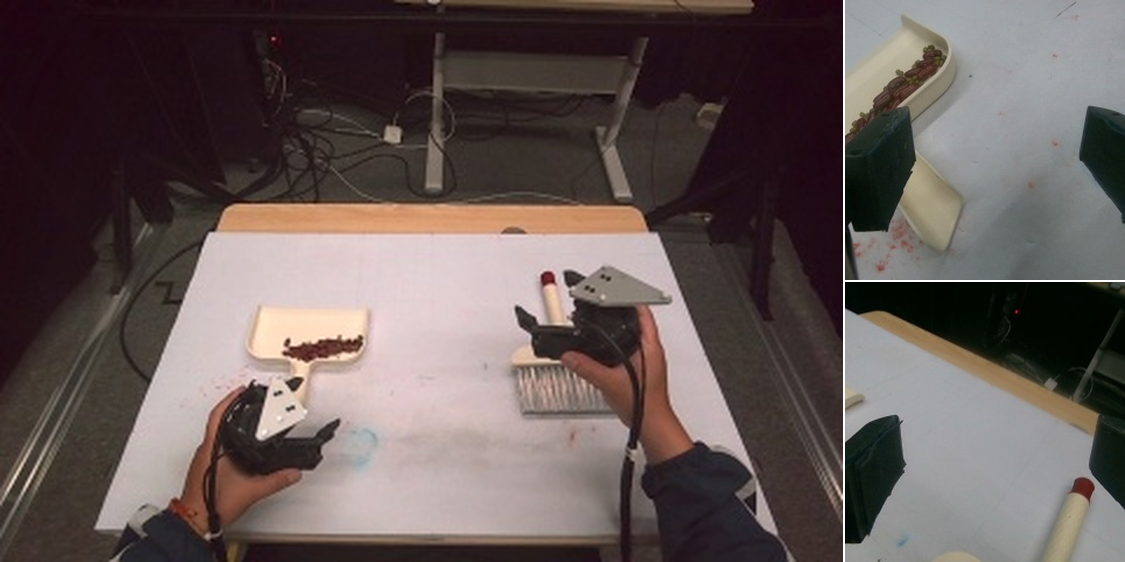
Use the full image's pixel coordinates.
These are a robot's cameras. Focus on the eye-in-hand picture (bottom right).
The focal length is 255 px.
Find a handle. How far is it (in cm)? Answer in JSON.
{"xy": [1068, 521], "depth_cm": 23.5}
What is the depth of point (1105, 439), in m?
0.090
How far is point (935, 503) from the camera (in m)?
0.249
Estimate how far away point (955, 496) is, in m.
0.259
